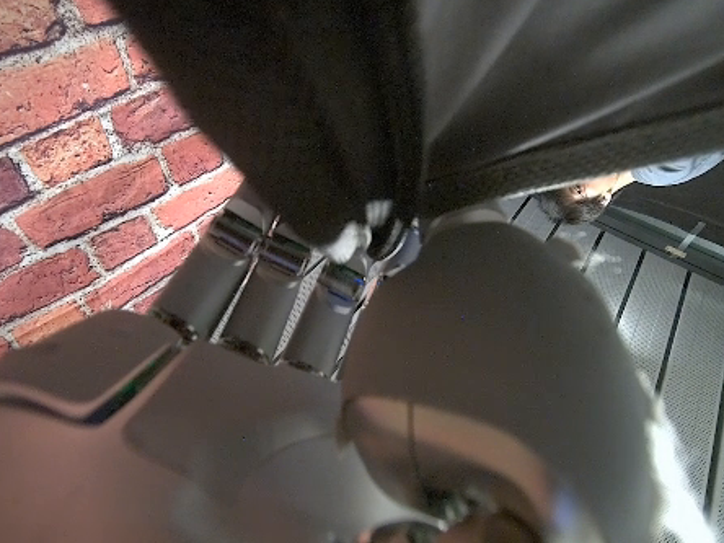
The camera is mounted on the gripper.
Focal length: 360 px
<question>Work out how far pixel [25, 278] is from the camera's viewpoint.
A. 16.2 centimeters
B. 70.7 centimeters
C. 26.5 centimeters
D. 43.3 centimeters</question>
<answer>D</answer>
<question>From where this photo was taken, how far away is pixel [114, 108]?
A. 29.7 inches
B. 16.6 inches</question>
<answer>B</answer>
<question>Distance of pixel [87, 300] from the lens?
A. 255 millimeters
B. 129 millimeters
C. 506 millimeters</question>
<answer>C</answer>
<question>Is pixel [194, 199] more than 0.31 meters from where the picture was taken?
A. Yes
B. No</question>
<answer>A</answer>
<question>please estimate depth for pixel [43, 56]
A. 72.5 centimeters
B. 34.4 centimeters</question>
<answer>B</answer>
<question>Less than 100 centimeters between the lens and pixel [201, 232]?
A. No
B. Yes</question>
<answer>B</answer>
